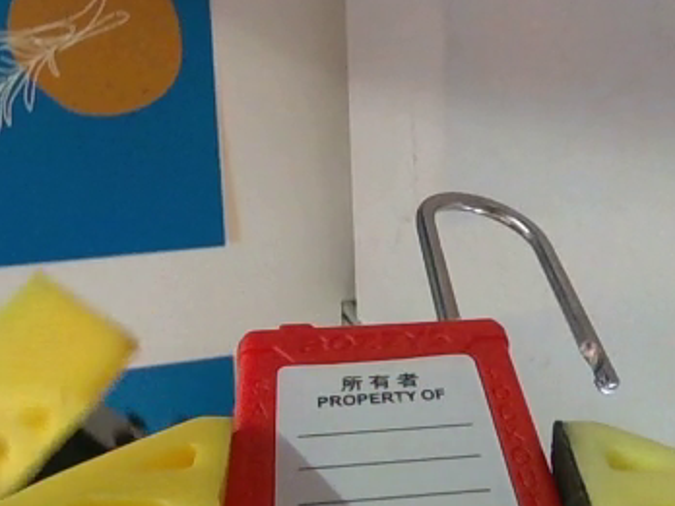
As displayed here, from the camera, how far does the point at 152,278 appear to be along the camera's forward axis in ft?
2.655

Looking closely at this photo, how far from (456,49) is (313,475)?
1.391 ft

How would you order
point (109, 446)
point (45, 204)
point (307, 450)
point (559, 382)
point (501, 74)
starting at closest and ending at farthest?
1. point (307, 450)
2. point (109, 446)
3. point (559, 382)
4. point (501, 74)
5. point (45, 204)

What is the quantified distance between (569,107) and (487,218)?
0.121m

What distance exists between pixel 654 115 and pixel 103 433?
22.5 cm

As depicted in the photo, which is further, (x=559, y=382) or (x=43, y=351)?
(x=559, y=382)

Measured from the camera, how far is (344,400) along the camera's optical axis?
0.096 metres

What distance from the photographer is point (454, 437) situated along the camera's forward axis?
90mm

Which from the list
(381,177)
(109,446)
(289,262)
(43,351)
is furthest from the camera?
(289,262)

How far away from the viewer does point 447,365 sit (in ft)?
0.326

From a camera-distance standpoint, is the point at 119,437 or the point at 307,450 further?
the point at 119,437

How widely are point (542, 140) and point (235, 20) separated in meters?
0.466

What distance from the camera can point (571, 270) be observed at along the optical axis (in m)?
0.367

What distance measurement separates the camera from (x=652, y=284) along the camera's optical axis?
302 mm

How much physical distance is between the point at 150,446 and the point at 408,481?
28 mm

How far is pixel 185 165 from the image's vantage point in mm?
787

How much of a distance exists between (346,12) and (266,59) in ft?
0.318

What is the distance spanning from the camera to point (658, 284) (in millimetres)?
298

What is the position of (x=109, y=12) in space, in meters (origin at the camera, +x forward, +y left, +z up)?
(0.736, 0.219, 0.233)

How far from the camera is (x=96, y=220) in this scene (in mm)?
783

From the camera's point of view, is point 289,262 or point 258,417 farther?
point 289,262

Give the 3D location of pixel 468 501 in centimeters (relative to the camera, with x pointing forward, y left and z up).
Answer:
(8.3, -1.4, -2.7)

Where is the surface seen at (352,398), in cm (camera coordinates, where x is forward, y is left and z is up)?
(9.6, -0.2, -1.8)
